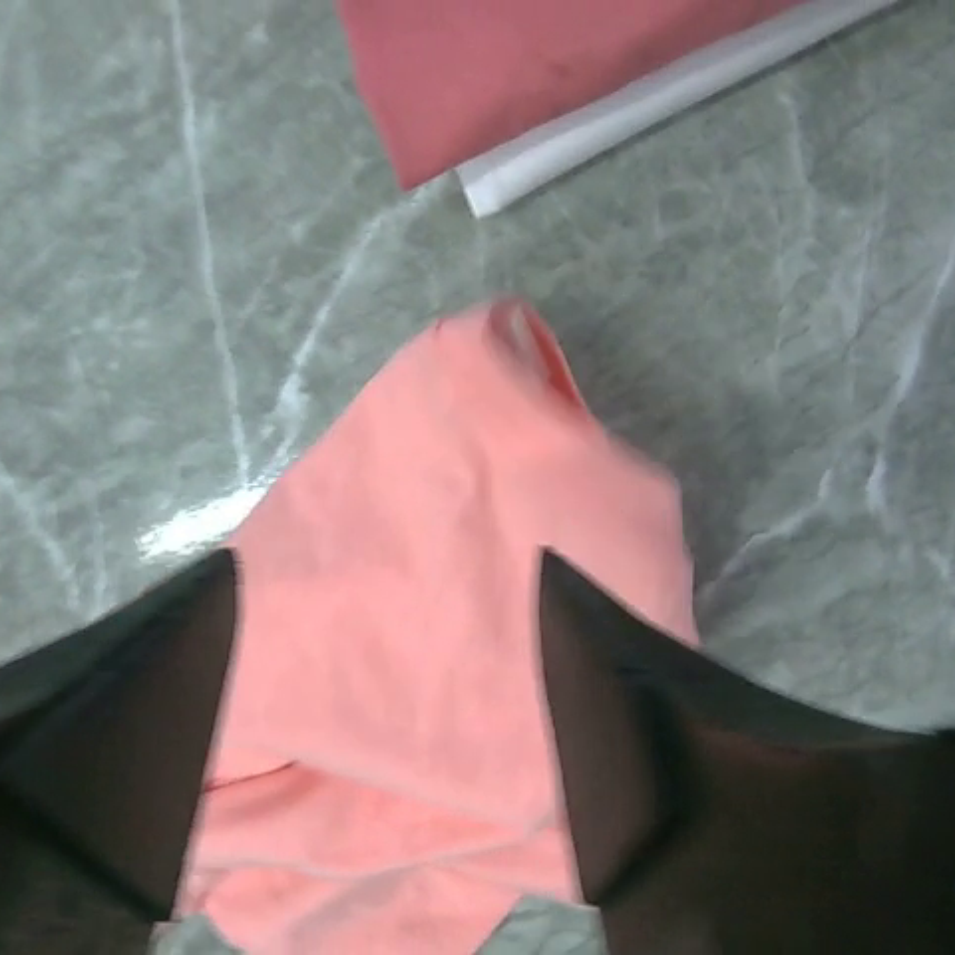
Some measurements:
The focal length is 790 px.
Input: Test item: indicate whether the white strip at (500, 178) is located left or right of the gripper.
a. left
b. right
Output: b.
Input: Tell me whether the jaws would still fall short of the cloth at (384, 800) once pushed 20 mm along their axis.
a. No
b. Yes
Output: a.
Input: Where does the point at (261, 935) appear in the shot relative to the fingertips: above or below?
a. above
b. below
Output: b.
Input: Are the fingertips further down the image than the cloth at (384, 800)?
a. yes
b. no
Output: b.
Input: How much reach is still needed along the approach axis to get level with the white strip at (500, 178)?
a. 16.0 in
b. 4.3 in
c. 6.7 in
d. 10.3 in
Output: c.
